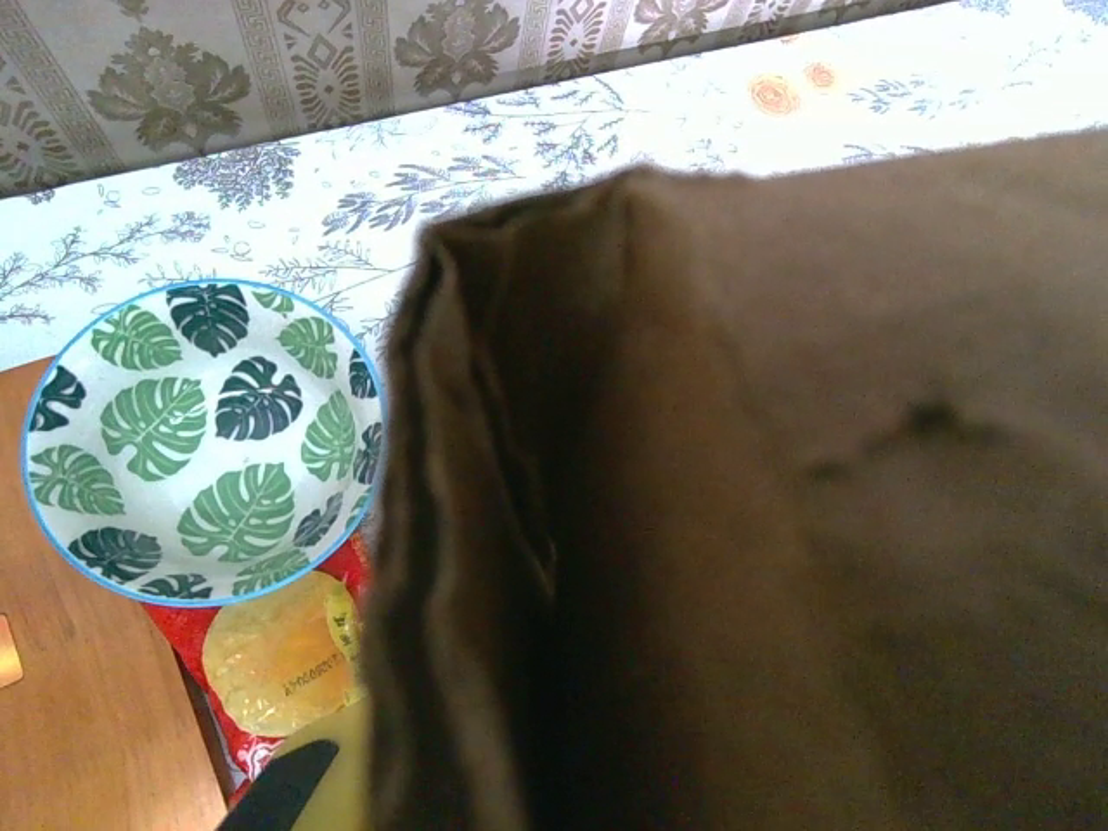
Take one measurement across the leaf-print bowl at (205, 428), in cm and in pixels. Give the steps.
True size ≈ 12.1 cm
Edge pixels: (204, 281), (204, 605)
Size in the image = 605 − 281 = 324 px
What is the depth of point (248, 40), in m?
0.304
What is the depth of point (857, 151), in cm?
41.5
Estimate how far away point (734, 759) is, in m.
0.063
